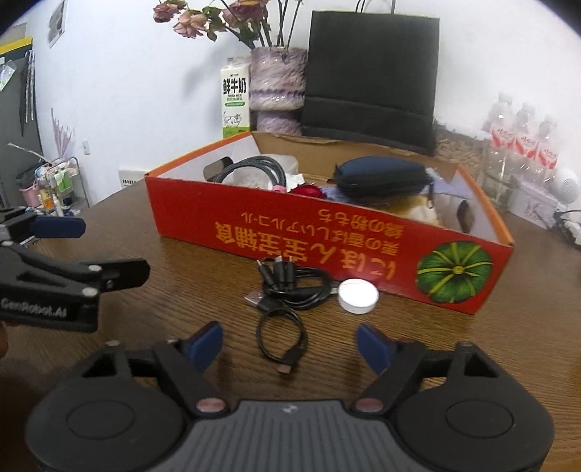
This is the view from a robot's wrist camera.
Figure out whether the spot at (277, 157) or the spot at (475, 214) is nearer the camera. Tell me briefly. Answer: the spot at (475, 214)
Which is farther from the spot the photo was taken from, the spot at (364, 286) or the spot at (391, 118)? Answer in a sentence. Answer: The more distant is the spot at (391, 118).
delta depth the spot at (223, 68) vs the spot at (265, 316)? Tell me briefly. Answer: About 0.324 meters.
what depth is the spot at (470, 265) at
Tell me briefly. Answer: Around 0.164 meters.
I'd like to know the distance between the spot at (223, 68) and the spot at (364, 286). Tell me briefly. Answer: Around 0.612 meters, point to point.
How far is the spot at (391, 118) from the spot at (470, 265)? Tell me briefly. Answer: Around 0.378 meters.
